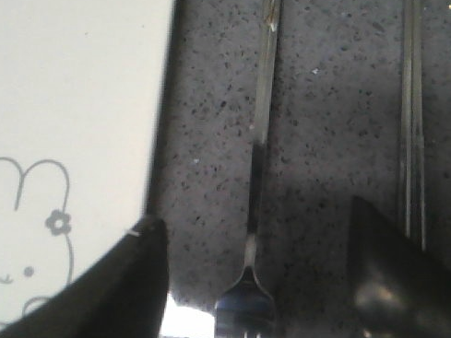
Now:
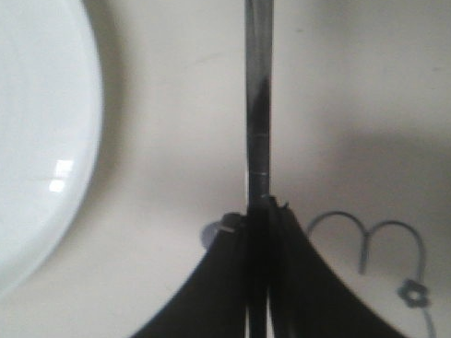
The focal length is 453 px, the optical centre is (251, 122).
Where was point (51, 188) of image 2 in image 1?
out of view
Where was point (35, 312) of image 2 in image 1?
out of view
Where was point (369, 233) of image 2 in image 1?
[27, 173]
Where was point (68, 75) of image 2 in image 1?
out of view
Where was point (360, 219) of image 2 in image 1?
[19, 162]
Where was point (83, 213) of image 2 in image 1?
out of view
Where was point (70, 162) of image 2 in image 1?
out of view
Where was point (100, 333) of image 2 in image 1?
out of view
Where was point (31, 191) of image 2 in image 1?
out of view
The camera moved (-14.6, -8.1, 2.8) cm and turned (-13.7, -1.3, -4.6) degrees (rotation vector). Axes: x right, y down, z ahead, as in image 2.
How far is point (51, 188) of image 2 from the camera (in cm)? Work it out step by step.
Same point in image 1: out of view, so can't triangulate
Depth ≈ 18.6 cm
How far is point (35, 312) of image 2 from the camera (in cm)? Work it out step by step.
Same point in image 1: out of view, so can't triangulate
Depth ≈ 19.5 cm
